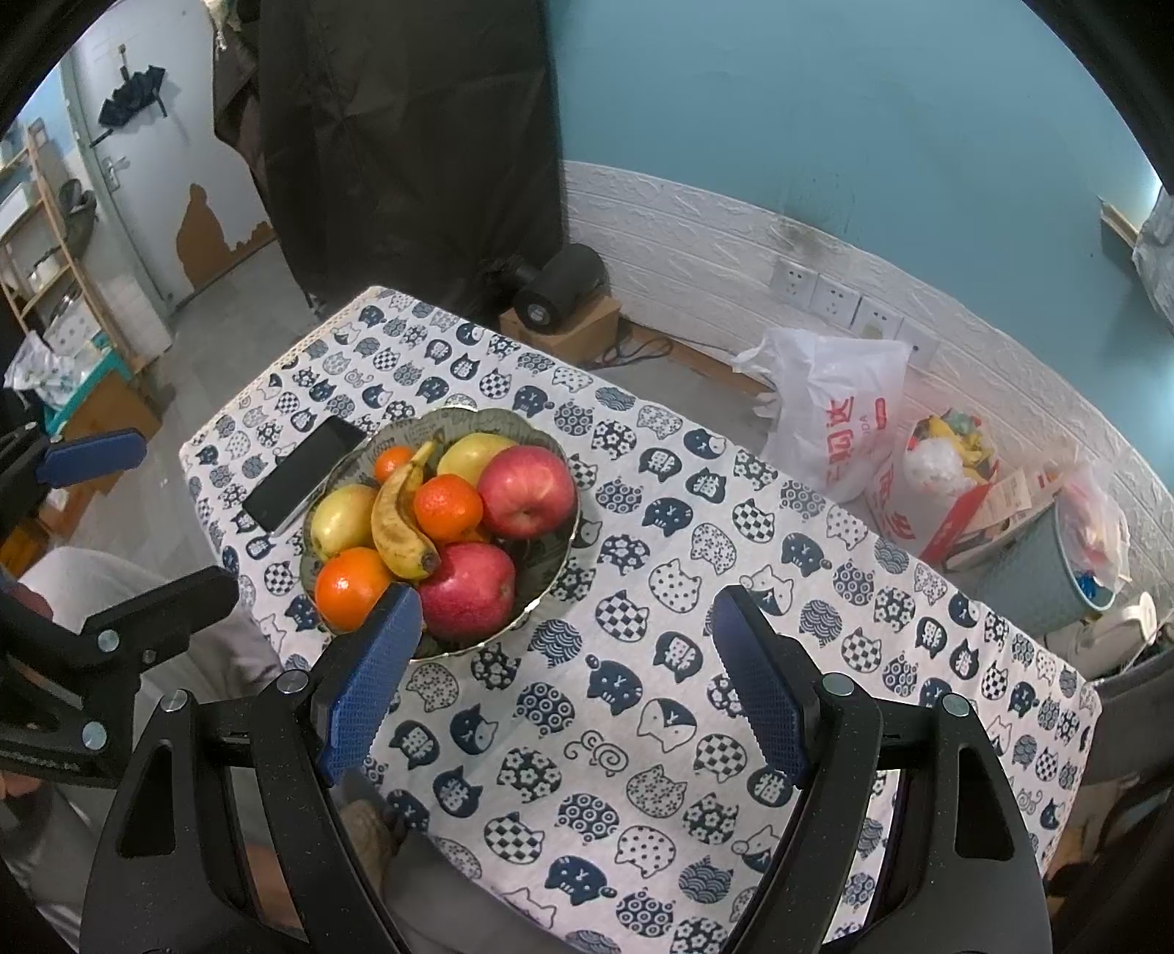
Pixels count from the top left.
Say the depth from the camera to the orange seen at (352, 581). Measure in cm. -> 28.7
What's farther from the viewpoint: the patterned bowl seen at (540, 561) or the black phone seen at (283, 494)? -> black phone
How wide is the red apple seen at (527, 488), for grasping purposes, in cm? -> 6.7
